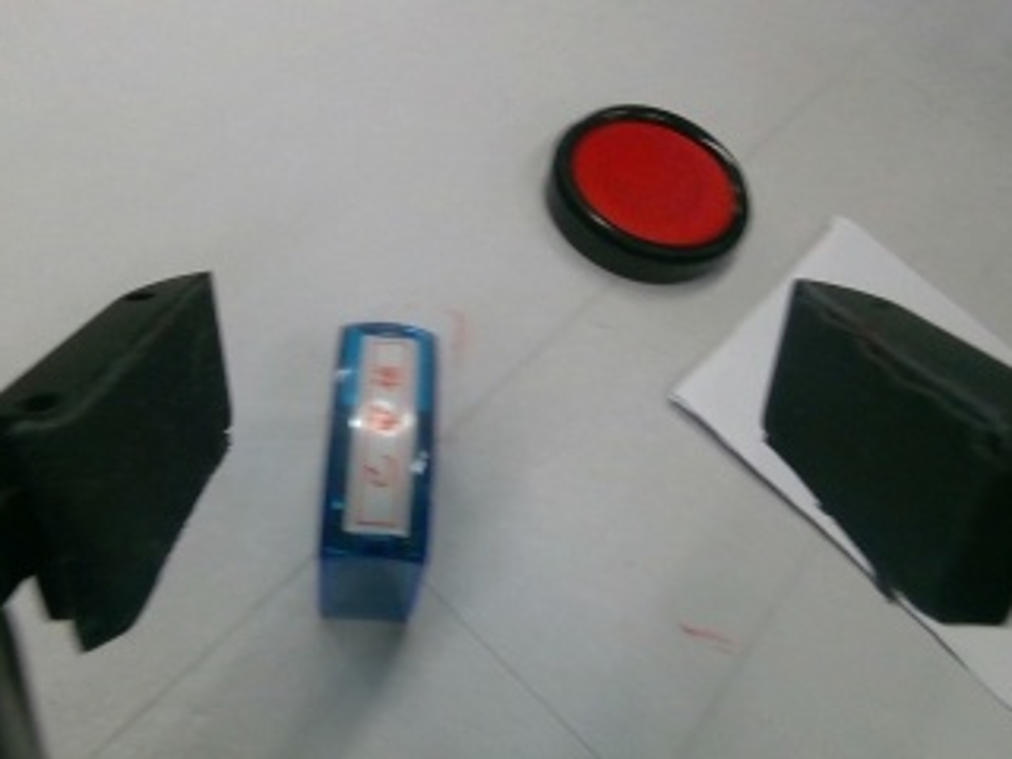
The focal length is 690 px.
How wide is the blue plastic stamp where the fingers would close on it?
19 mm
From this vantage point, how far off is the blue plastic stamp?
123 mm
